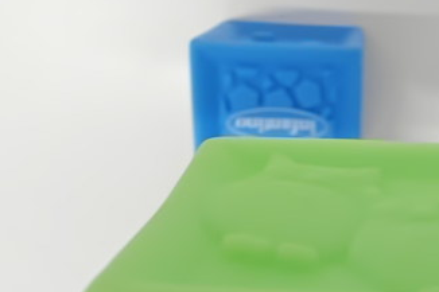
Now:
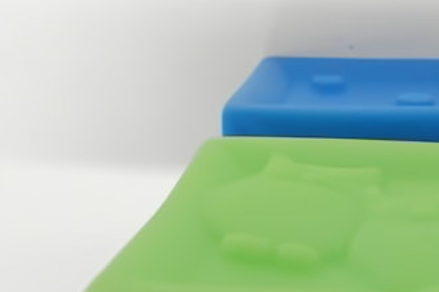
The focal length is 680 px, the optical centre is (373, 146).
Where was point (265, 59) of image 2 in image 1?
[225, 22]
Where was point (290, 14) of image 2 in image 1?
out of view
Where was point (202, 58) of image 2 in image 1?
[184, 20]
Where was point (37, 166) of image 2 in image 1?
[70, 90]
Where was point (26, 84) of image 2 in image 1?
[65, 33]
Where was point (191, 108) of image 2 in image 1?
[176, 54]
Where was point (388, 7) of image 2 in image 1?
out of view
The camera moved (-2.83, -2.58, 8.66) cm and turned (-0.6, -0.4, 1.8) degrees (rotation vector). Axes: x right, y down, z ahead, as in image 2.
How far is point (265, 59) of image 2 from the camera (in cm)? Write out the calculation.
In image 1: (225, 22)
Lens distortion: small
Corrected for the turn = (225, 22) rotated by (0.6, 0.4, -1.8) degrees = (226, 19)
Shift in y = 19 - 59 = -40 px
Pixels from centre = 19 - 146 = -127 px
Depth = (focal length * move down - pixels from centre * move ahead) / shift = (680 * (-2.58) - (-127) * 8.66) / (-40) = (-1754.4 - (-1099.82)) / (-40) = -654.58 / (-40) = 16.4 cm
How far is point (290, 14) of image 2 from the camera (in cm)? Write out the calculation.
In image 1: out of view, so can't triangulate
Depth by eye ≈ 16.9 cm
